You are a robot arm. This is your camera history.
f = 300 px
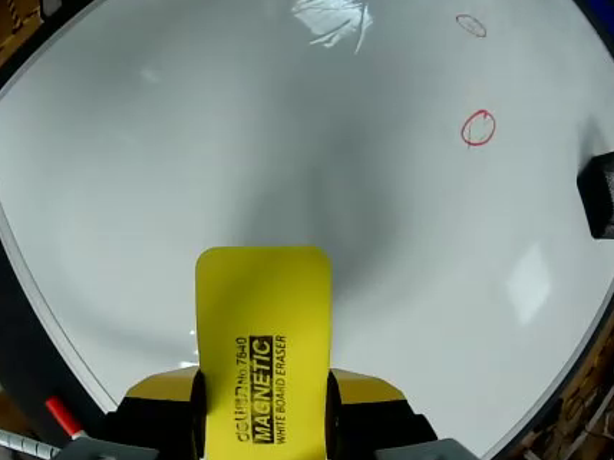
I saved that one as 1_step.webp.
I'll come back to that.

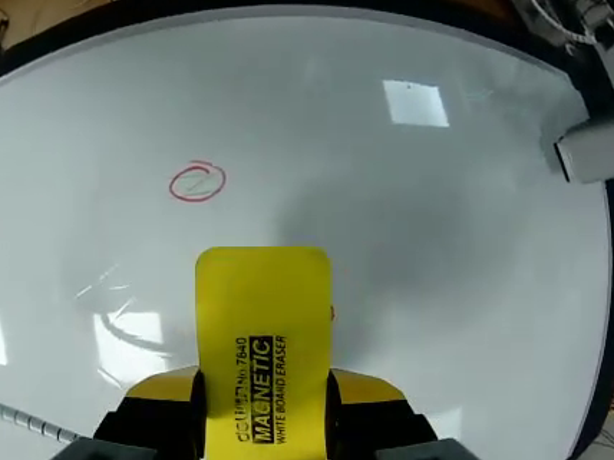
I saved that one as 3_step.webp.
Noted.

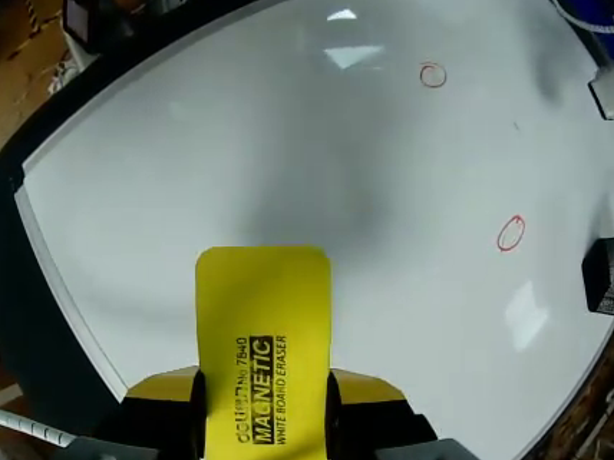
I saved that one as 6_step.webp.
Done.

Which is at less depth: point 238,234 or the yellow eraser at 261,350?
yellow eraser at 261,350
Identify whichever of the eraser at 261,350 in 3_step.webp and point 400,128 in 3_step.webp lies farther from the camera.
point 400,128 in 3_step.webp
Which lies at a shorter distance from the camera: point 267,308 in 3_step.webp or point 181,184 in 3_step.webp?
point 267,308 in 3_step.webp
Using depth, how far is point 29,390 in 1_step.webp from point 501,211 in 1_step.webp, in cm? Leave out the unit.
43.1
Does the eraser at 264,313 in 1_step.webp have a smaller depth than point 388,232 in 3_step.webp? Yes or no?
Yes
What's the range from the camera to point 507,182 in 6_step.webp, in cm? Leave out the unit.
24.0
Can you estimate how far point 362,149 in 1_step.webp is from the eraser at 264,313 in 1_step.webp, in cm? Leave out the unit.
13.4
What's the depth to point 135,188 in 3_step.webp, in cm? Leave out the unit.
17.9
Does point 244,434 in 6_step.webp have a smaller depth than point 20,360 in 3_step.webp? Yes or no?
Yes
